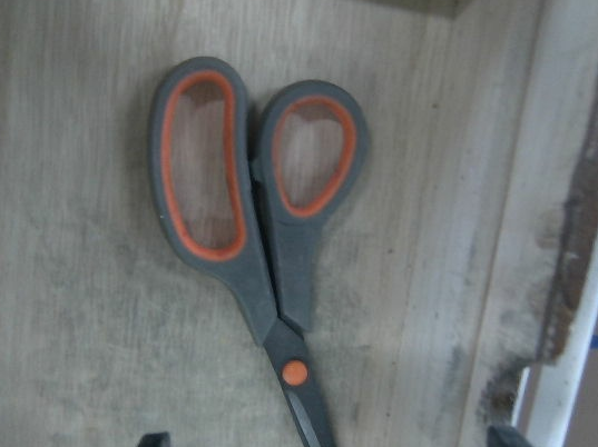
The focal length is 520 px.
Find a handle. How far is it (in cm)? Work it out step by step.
Pixel: (236, 262)
Endpoints: (157, 210), (251, 197)
Span in the image = √((251 − 157)² + (210 − 197)²) = 95 px
Physical span ≈ 3.3 cm
Distance = focal length × physical span ÷ span in the image = 520 × 3.3 ÷ 95 = 18.1 cm
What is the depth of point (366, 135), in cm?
19.3
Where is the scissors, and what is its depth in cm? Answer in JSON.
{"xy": [268, 276], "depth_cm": 19.1}
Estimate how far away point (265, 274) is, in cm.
18.8
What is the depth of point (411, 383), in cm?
20.9
